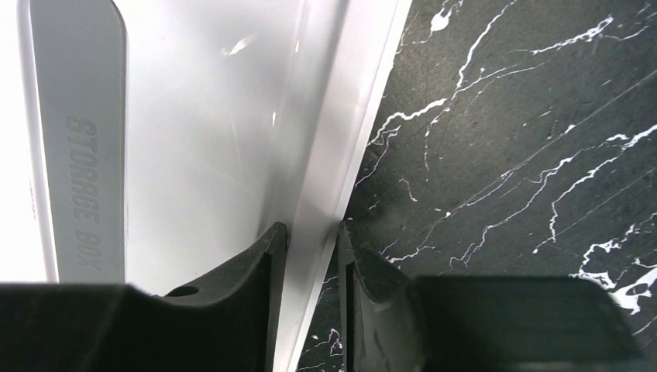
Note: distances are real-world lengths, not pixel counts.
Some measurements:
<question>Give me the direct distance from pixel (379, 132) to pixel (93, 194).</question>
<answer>4.9 inches</answer>
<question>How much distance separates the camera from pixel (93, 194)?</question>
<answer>5.6 inches</answer>
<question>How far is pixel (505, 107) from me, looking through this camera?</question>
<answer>5.2 inches</answer>
